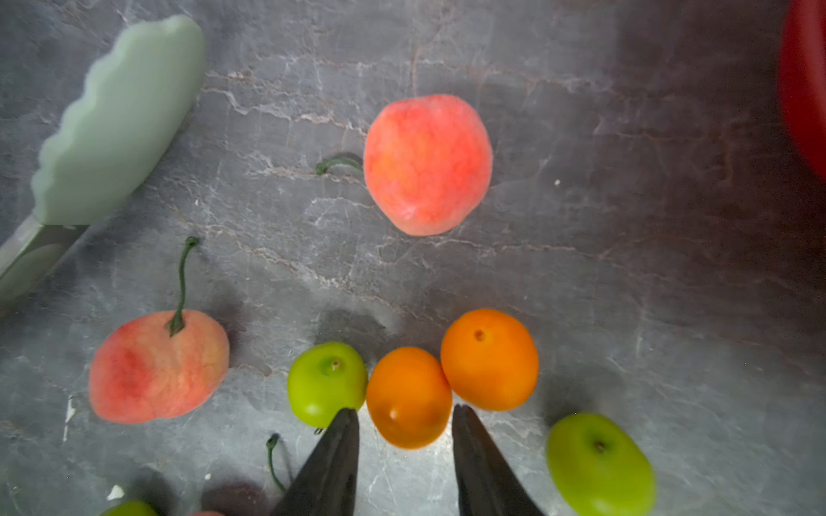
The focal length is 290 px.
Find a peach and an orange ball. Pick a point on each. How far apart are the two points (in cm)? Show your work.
Peach: pixel (161, 362), depth ≈ 10.3 cm
Orange ball: pixel (488, 350), depth ≈ 9.4 cm
Gap across the image ≈ 11.3 cm
Depth gap = 10.3 − 9.4 = 0.9 cm
Total distance = √(gap across the image² + depth gap²) = √(11.3² + 0.9²) = 11.3 cm
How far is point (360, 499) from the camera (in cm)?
13.5
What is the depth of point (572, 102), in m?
0.108
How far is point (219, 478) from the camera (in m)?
0.144
